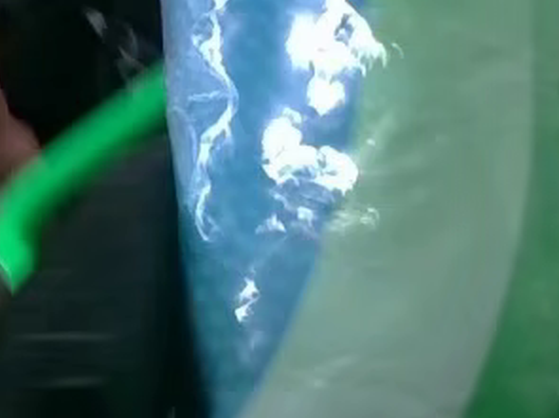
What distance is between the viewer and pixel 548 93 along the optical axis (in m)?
0.066

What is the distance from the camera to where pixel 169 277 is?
73 mm

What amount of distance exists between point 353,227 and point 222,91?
18mm

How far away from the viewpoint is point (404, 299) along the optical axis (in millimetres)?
64

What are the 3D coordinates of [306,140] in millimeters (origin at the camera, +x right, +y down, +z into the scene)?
(2, -6, 67)

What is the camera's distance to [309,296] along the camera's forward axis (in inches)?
2.58

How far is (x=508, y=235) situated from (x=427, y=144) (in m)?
0.010

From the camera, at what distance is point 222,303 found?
70mm

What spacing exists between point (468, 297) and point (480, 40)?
23 millimetres

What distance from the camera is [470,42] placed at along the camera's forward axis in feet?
0.212

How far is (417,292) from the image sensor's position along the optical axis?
0.064 meters

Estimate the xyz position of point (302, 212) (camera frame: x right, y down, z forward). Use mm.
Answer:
(2, 0, 67)

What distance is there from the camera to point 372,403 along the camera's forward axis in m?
0.064

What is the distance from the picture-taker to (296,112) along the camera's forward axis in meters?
0.067

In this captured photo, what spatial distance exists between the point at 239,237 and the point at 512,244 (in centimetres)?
2.4

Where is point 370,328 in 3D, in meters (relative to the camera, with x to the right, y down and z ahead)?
(0.008, 0.010, 0.064)
